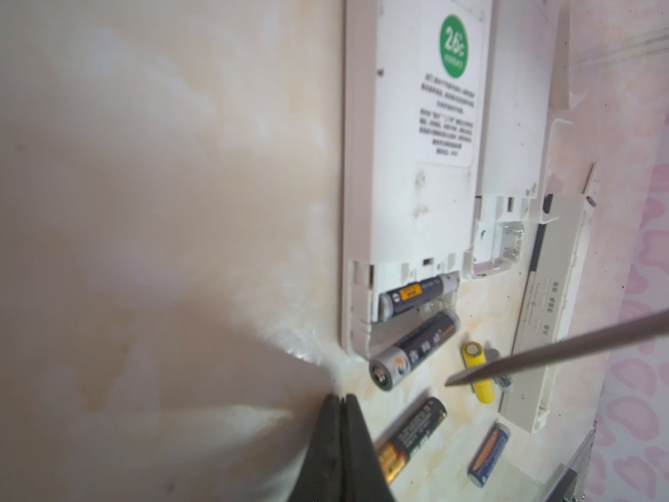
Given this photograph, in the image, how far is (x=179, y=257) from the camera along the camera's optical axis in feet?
0.205

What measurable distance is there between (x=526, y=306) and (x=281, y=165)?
7.86 inches

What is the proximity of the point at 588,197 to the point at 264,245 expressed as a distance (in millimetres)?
209

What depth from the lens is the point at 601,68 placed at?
228 millimetres

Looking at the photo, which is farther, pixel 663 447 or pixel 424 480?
pixel 663 447

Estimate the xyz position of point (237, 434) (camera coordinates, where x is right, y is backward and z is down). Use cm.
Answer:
(-2.7, -7.8, 4.7)

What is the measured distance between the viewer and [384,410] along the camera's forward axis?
0.386 feet

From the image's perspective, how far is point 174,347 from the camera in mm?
65

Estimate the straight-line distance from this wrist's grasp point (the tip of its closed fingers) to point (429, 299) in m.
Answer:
0.048

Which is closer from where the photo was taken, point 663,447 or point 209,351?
point 209,351

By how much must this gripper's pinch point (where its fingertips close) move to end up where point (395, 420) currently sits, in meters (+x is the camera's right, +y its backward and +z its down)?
(0.027, -0.030, 0.019)

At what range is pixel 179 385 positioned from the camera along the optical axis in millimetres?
67

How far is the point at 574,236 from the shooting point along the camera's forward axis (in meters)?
0.177

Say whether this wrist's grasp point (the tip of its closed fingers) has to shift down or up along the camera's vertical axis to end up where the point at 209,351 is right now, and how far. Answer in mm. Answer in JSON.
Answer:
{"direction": "up", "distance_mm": 28}

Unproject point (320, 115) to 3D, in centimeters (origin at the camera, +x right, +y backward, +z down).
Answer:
(-0.4, -7.8, -3.5)

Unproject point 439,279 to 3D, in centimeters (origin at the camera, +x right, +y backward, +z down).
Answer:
(3.9, -10.2, 1.0)

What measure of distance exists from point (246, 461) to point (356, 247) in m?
0.065

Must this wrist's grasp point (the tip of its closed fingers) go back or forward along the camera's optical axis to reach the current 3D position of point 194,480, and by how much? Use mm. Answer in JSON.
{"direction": "back", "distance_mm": 22}

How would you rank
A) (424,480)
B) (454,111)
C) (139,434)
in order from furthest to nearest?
(424,480) → (454,111) → (139,434)

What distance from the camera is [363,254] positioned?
3.15 inches

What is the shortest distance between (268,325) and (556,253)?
0.197 meters

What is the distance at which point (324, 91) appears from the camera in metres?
0.078

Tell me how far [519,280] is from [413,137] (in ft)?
0.520

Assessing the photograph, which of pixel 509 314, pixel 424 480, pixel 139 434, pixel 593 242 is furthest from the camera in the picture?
pixel 593 242

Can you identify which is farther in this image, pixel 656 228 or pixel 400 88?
pixel 656 228

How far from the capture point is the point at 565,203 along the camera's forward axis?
183 millimetres

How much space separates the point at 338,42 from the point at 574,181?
25.0 centimetres
